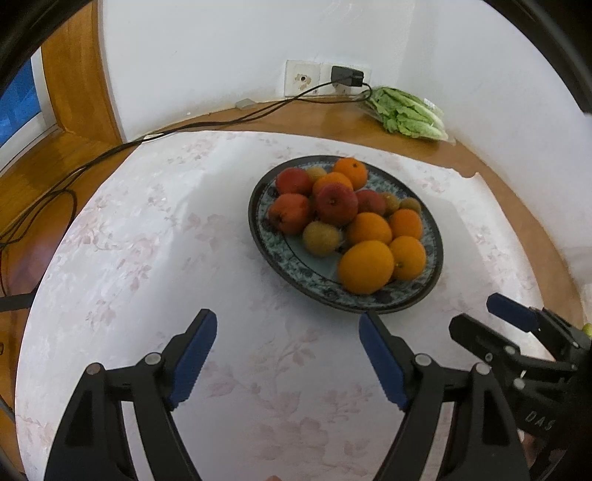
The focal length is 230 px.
Tell me the distance from the viewpoint to the point at x=268, y=286. Report lengths in millimeters. A rough figure will do. Use a full sentence. Measured from the camera, the point at x=268, y=286 is 159 mm away.
If I'm looking through this camera, how far away is the point at x=215, y=335, in millimeters? A rough figure will do. Use a full sentence. Seen from the camera, the point at x=215, y=335 lies at a depth of 110 mm.
What's the depth to the point at x=419, y=318, in millimeters? A rough figure will do. Use a full sentence. In camera coordinates, the point at x=419, y=318 has a depth of 153 mm.
What's the spatial distance between the point at x=268, y=286 and the point at x=419, y=318, in millimeters? A rough figure will do. Use a full sentence. Measured in 3D, the distance from the point at x=268, y=286 to the point at x=419, y=318 is 121 mm.
Is it the case that the point at x=110, y=198 lies farther from the camera than the point at x=263, y=76? no
Distance of the point at x=282, y=82 from the lens, in millimeters? A rough figure will do. Use a full sentence. Seen from the camera, the point at x=282, y=82 lies at a depth of 378 mm.
